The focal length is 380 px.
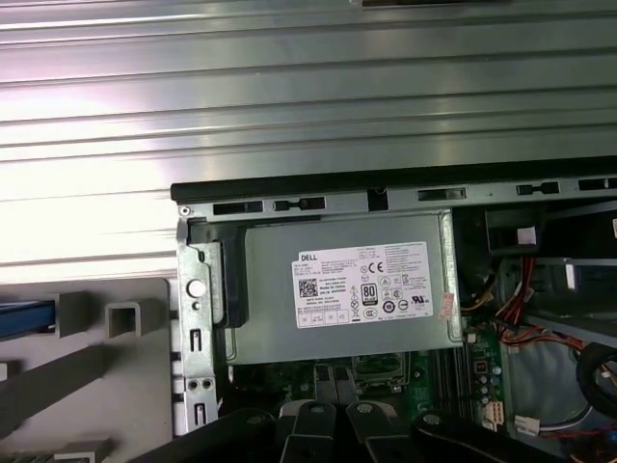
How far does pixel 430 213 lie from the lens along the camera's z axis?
0.216 meters

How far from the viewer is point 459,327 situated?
8.45 inches

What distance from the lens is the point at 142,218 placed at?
0.373 meters

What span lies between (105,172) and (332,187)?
0.275 m

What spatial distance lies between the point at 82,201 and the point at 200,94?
0.157 m

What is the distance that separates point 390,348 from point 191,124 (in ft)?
0.955

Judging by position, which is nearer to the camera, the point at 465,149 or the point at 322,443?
the point at 322,443

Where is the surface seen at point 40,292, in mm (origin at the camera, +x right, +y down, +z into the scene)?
(-257, 54, 362)

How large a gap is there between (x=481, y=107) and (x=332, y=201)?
267 millimetres

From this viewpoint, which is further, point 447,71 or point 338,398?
point 447,71

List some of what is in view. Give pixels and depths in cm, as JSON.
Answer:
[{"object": "grey fixture", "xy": [117, 387], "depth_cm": 35.7}]

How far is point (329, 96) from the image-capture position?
1.259 feet

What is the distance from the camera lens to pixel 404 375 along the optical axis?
346mm

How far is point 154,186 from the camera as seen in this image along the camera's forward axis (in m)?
0.375

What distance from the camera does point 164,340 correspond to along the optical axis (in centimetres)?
36.2

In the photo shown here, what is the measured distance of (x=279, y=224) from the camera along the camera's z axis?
0.215 m

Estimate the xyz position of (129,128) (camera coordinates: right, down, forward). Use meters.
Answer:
(-0.179, -0.108, 0.378)
